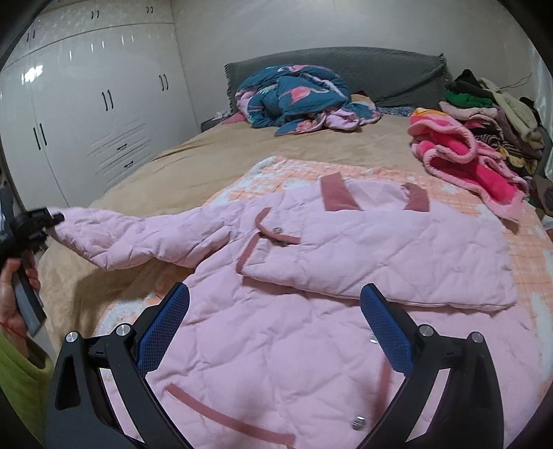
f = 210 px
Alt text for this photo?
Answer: A pale pink jacket lies spread out on a bed, with a gripper at one sleeve and two black jaws in the foreground.
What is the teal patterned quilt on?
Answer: The teal patterned quilt is on the bed, near the headboard.
Am I right that pixel (248, 235) is closer to the camera than the pale pink quilted jacket at (311, 276), or not?
Answer: no
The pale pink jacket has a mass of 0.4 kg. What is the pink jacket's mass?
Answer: The pale pink jacket's mass is 0.4 kg.
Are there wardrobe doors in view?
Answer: Yes, white ones.
Between pixel (162, 351) and the grey headboard at (390, 69), which is at greater depth?
Answer: the grey headboard at (390, 69)
